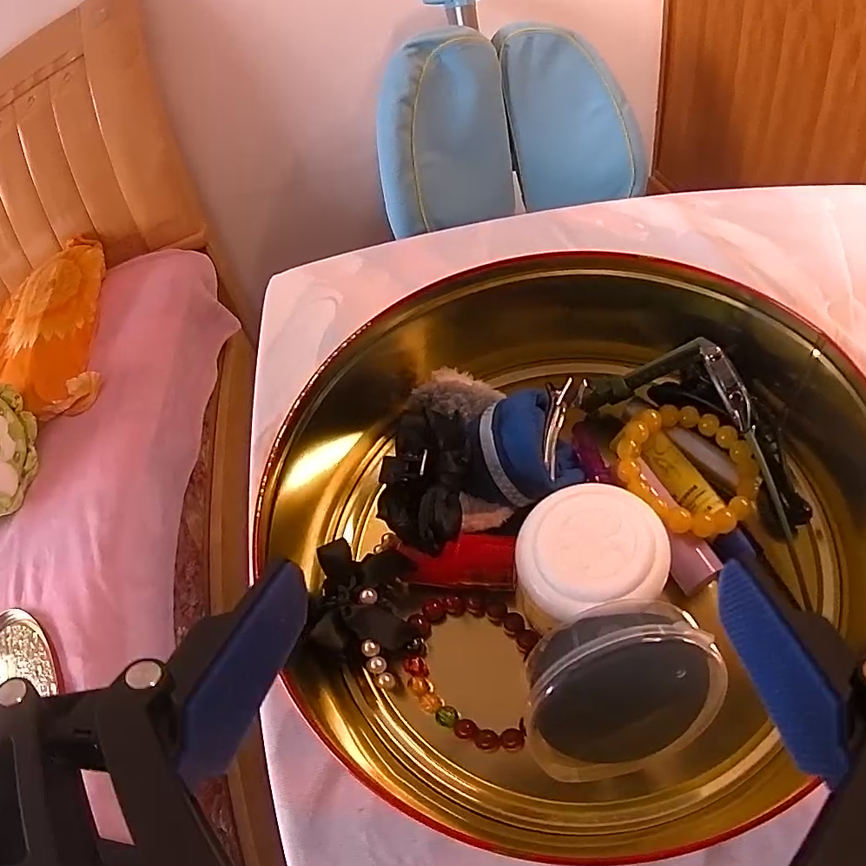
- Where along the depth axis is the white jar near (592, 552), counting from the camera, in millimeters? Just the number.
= 188
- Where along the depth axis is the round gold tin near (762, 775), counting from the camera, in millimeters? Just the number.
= 167
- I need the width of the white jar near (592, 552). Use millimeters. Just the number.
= 59
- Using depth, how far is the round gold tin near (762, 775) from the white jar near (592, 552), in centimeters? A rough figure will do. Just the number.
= 13
